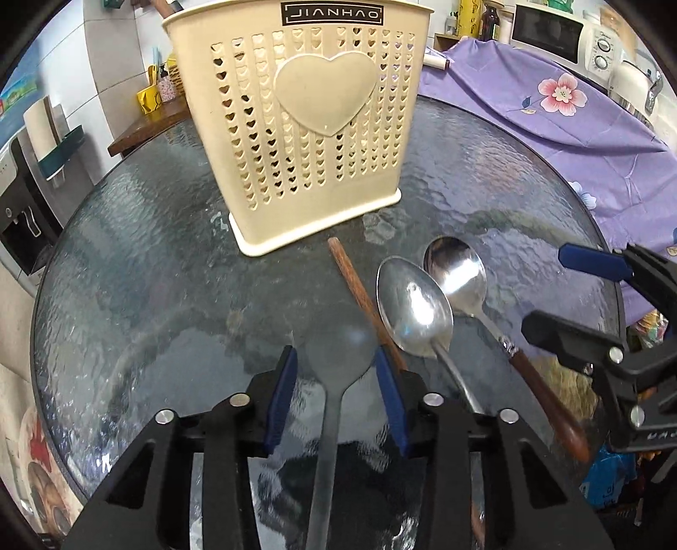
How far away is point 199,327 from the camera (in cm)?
14.3

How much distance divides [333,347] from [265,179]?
99 millimetres

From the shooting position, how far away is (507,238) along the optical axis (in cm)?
18.4

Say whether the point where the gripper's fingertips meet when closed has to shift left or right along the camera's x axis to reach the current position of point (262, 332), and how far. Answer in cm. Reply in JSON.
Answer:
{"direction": "left", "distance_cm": 4.2}

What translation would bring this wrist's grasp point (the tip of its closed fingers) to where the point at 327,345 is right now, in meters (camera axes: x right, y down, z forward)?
(-0.005, -0.002, 0.006)

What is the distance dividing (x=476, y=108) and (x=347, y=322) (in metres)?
0.737

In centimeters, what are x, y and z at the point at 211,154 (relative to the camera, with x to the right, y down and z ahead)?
(-6.3, -6.4, 10.6)

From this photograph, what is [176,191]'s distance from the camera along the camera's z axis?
0.234 meters

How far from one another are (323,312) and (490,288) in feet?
0.370

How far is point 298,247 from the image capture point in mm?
176

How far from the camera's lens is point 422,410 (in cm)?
7.3

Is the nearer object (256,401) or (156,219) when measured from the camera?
(256,401)

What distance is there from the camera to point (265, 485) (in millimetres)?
93

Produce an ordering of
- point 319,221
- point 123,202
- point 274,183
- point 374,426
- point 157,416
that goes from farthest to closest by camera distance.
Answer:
point 123,202
point 319,221
point 274,183
point 374,426
point 157,416

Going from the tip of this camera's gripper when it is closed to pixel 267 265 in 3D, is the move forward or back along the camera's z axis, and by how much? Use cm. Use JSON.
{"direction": "forward", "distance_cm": 3.8}

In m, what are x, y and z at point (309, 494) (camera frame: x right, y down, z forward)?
(-0.014, 0.099, 0.092)

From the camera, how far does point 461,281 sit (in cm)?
13.6

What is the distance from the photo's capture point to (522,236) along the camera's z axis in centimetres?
18.7

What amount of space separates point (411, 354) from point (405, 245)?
0.262 ft

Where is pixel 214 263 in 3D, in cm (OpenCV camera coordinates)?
(-8.9, -1.5, 17.1)

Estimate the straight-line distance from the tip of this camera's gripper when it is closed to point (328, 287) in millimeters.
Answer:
43

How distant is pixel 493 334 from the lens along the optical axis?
0.133 metres

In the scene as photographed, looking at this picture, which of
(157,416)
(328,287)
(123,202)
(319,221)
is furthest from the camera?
(123,202)

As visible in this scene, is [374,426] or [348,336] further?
[348,336]

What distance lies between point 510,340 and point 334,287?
0.117 metres

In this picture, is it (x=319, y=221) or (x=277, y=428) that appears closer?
(x=277, y=428)

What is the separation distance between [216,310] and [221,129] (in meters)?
0.106
